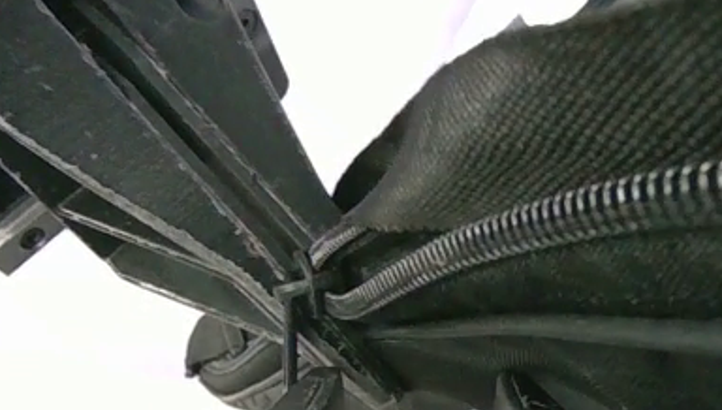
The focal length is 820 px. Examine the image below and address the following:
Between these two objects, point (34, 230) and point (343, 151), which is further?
point (343, 151)

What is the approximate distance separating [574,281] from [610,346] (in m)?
0.012

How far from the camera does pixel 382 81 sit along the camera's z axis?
30.15 inches

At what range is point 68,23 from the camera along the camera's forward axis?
5.34 inches

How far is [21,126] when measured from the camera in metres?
0.130

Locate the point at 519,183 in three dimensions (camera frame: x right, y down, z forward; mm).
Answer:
(18, -2, 90)

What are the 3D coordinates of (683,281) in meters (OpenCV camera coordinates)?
(0.034, 0.008, 0.083)

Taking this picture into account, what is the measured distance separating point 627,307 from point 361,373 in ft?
0.228

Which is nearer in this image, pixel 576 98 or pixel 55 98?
pixel 576 98

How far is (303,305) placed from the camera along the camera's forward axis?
14.4 centimetres

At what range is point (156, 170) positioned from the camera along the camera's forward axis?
13.7 cm

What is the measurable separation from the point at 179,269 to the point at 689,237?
119mm

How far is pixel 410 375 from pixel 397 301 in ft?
0.089

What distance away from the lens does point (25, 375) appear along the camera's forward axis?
428mm

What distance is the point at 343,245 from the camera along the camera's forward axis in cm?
13.9

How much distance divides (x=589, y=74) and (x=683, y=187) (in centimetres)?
1.4

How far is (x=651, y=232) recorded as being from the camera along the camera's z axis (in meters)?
0.081

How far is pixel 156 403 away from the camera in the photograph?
1.490 feet

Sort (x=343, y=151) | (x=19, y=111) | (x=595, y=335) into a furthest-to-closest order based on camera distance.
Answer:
(x=343, y=151)
(x=19, y=111)
(x=595, y=335)

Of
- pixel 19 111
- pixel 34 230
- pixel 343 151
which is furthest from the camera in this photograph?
pixel 343 151

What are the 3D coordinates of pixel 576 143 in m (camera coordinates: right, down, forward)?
(0.022, -0.006, 0.081)

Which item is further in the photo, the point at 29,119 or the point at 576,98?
the point at 29,119

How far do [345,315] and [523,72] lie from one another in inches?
2.80
